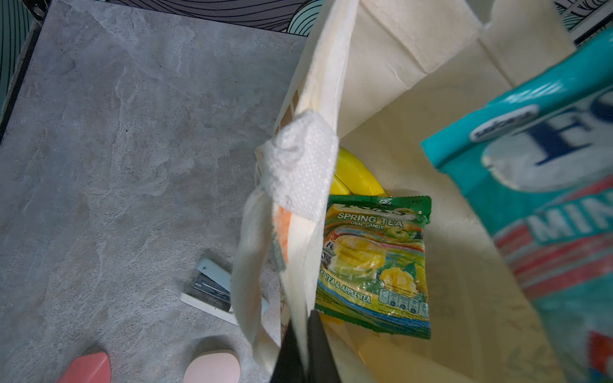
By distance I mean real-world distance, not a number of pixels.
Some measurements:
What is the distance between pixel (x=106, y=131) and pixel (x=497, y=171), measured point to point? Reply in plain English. Roughly 0.436 m.
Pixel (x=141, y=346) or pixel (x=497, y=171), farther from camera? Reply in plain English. Pixel (x=141, y=346), it's more distant.
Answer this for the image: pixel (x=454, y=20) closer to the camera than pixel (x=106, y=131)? Yes.
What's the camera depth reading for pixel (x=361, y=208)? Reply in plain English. It's 0.258 m away.
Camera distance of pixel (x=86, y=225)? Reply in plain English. 0.272 m or so.
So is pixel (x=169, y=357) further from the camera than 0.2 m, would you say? Yes.
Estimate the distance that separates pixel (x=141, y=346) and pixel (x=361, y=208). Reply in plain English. Around 0.299 m.
